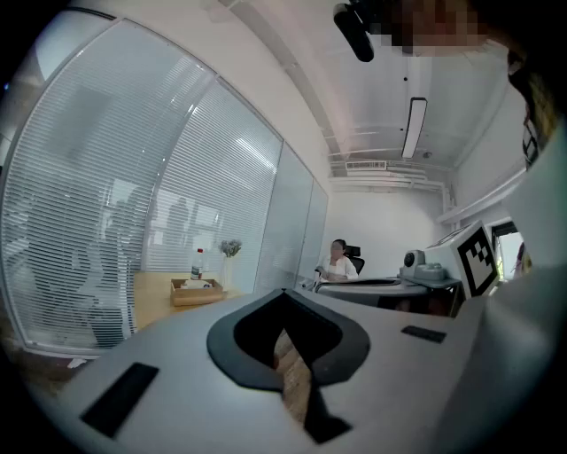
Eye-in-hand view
**I'd like to know which is nearer the camera: pixel (275, 245) or the holder at (198, 293).
[A] pixel (275, 245)
[B] the holder at (198, 293)**
B

**How do pixel (216, 245) and pixel (341, 170) compare, which is closer to the camera?
[A] pixel (341, 170)
[B] pixel (216, 245)**
B

**What depth does the camera see pixel (358, 168) at?
[A] 85 centimeters
[B] 145 centimeters
[C] 50 centimeters
[D] 248 centimeters**
D

**Depth-wise, pixel (393, 176) or pixel (303, 118): which comes first?
[A] pixel (393, 176)
[B] pixel (303, 118)**
B

**Tell me how far into the scene pixel (388, 261) sits, measured from the camera.
[A] 85 centimeters
[B] 243 centimeters
[C] 172 centimeters
[D] 121 centimeters**
B

**Can you estimate how far the holder at (198, 293) is from pixel (341, 170)?
[A] 371 centimeters
[B] 691 centimeters**
A

